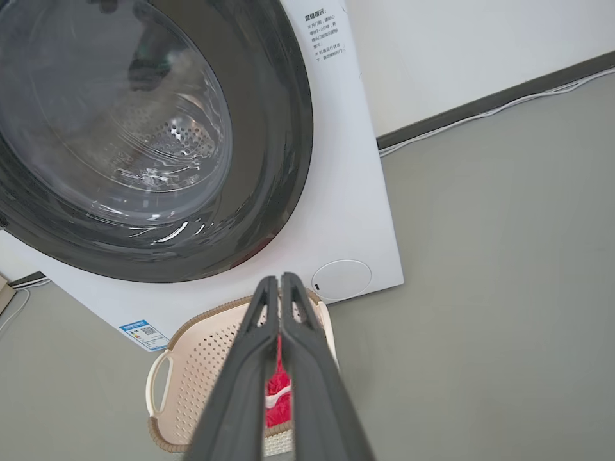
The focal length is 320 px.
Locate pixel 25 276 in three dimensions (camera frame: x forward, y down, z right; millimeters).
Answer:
(1211, 192, -1214)

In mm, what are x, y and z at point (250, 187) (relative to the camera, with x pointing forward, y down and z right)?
(450, -60, -82)

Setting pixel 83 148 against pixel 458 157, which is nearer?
pixel 83 148

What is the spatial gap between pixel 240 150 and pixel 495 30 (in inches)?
33.12

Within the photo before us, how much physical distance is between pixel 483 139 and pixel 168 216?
2.650ft

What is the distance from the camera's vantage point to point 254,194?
1.492 ft

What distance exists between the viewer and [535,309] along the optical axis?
50.9 centimetres

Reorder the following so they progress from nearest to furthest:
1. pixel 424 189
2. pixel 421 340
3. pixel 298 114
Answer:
pixel 298 114, pixel 421 340, pixel 424 189

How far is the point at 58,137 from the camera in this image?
1.409ft

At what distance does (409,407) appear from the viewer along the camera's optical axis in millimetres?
460

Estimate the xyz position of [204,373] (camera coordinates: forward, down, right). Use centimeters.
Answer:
(57.2, 27.7, -19.8)

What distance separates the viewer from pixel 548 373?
1.420 feet

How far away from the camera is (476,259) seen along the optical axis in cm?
61.4

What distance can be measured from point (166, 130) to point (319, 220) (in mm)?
269

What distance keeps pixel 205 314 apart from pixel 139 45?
0.431 meters

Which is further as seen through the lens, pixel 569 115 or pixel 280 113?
pixel 569 115

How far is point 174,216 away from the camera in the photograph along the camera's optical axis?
0.501 meters

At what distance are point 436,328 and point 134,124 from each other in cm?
57.6

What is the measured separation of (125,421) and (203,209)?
52.1 centimetres

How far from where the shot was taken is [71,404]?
0.696m

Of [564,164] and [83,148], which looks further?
[564,164]

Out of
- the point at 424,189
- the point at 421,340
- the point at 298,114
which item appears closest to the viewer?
the point at 298,114

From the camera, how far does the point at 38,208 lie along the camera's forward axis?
445mm
